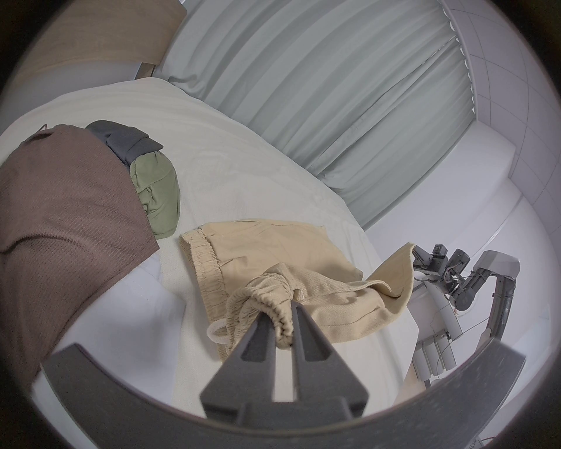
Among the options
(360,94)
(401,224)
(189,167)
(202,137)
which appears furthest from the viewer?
(401,224)

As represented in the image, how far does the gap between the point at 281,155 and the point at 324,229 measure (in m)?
0.70

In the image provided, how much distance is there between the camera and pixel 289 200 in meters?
0.53

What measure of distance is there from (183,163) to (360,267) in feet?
2.23

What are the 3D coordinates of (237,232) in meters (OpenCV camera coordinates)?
(-0.070, 0.012, 0.240)

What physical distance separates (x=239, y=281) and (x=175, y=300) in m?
0.07

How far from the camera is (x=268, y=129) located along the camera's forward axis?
987mm

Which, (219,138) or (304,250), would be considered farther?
(219,138)

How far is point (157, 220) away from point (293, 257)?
0.23 metres

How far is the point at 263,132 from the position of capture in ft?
3.27

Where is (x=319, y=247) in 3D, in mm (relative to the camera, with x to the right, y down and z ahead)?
(105, 61, 396)

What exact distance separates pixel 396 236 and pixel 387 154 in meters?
1.16

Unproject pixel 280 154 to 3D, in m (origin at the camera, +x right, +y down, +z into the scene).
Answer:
(-0.003, -0.505, 1.021)

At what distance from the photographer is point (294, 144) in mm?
1125

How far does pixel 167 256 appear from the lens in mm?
160

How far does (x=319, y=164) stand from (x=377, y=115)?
659mm

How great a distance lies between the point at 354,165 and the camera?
4.258 ft

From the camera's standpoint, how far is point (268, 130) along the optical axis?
99.5 cm

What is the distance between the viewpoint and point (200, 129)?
430 millimetres

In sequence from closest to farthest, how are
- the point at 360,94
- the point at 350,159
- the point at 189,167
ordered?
the point at 189,167, the point at 360,94, the point at 350,159

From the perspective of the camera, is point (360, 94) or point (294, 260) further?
point (360, 94)

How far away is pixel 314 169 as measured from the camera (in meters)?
1.30
